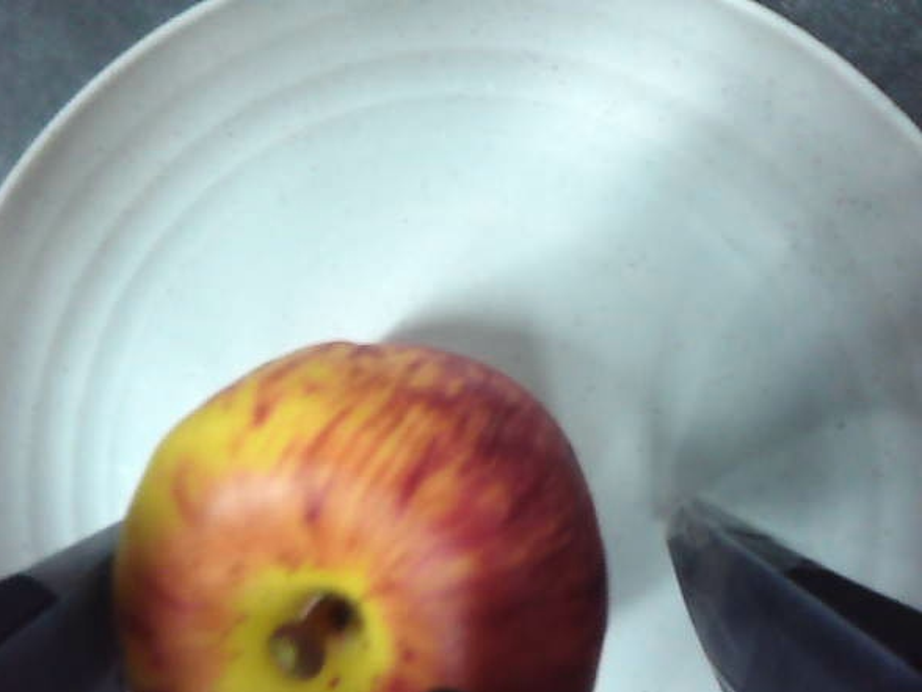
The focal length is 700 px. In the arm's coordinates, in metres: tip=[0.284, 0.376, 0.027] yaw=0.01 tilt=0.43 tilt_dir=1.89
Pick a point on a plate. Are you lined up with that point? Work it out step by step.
Plate: at (388, 189)
Spot straight below the gripper: (432, 511)
Gap right in the picture ≈ -0.009 m
Gap up in the picture ≈ 0.063 m
Picture right, in the arm's axes = (cos(yaw), sin(yaw)) = (cos(0.01), sin(0.01)) = (1.000, 0.010)
Picture up, in the arm's axes = (-sin(yaw), cos(yaw)) = (-0.010, 1.000)
Move = gap right * picture right + gap up * picture up = -0.009 * (1.000, 0.010) + 0.063 * (-0.010, 1.000) = (-0.010, 0.063) m
New position = tip + move = (0.284, 0.376) + (-0.010, 0.063) = (0.274, 0.439) m
Distance to move = sqrt((-0.010)^2 + 0.063^2) = 0.064 m
Lined up (within 0.02 m)? 0.064 >= 0.02, so no
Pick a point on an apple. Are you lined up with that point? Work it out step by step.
Apple: at (366, 549)
Spot straight below the gripper: (432, 511)
Gap right in the picture ≈ 0.000 m
Gap up in the picture ≈ 0.005 m, ignoring height (the point only appears below the landing spot because of the viewpoint)
Picture right, in the arm's axes = (cos(yaw), sin(yaw)) = (cos(0.01), sin(0.01)) = (1.000, 0.010)
Picture up, in the arm's axes = (-sin(yaw), cos(yaw)) = (-0.010, 1.000)
Move = gap right * picture right + gap up * picture up = 0.000 * (1.000, 0.010) + 0.005 * (-0.010, 1.000) = (0.000, 0.005) m
New position = tip + move = (0.284, 0.376) + (0.000, 0.005) = (0.284, 0.381) m
Distance to move = sqrt(0.000^2 + 0.005^2) = 0.005 m
Lined up (within 0.02 m)? 0.005 < 0.02, so yes
